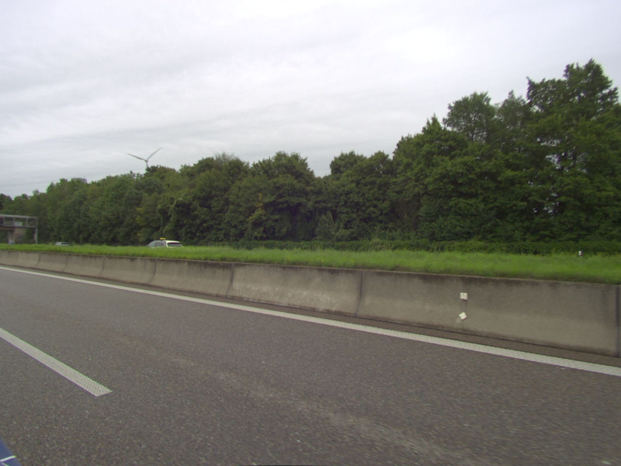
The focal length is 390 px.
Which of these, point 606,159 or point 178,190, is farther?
point 178,190

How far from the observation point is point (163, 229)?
66.2m

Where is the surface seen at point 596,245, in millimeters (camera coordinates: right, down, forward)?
(20371, 833, 29243)

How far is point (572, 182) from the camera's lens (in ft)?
98.4

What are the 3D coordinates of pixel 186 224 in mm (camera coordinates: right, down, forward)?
(-19796, -1289, 60413)

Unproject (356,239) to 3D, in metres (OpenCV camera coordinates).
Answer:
(4.98, 0.67, 43.54)

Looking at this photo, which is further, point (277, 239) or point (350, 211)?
point (277, 239)

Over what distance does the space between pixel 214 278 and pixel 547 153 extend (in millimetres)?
33528

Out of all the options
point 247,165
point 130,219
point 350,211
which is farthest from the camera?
point 130,219

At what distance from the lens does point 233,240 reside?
53.7 m

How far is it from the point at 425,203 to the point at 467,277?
3291cm

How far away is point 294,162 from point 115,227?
143 ft

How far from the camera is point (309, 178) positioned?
56.3 meters

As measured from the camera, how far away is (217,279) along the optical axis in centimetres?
942

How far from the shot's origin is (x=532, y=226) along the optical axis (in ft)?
108

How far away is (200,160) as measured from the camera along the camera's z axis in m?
74.9

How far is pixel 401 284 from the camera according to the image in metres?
6.55

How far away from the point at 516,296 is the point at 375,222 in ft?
123

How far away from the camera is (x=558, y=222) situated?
3319 cm

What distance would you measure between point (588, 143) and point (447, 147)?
10662 mm

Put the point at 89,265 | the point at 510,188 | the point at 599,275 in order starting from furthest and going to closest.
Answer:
the point at 510,188 > the point at 89,265 > the point at 599,275

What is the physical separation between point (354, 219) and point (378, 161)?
7.24m

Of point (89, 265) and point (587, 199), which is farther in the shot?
point (587, 199)
